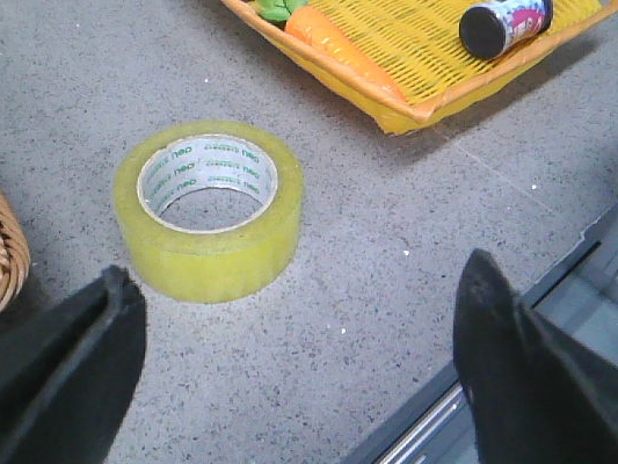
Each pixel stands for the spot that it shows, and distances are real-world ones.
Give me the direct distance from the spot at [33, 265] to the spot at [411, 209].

Between the spot at [33, 265] and the spot at [411, 209], the distance is 24.4 cm.

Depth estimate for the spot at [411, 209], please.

The distance between the lens and the spot at [411, 209] is 39.3 cm.

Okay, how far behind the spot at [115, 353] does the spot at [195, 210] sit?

Subtracting the depth of the spot at [115, 353] from that of the spot at [195, 210] gives 29.1 cm.

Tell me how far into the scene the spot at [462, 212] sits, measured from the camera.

The estimated depth of the spot at [462, 212] from the camera is 39.4 cm.

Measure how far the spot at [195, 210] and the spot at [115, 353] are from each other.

The vector from the spot at [195, 210] to the spot at [115, 353] has a length of 29.6 cm.

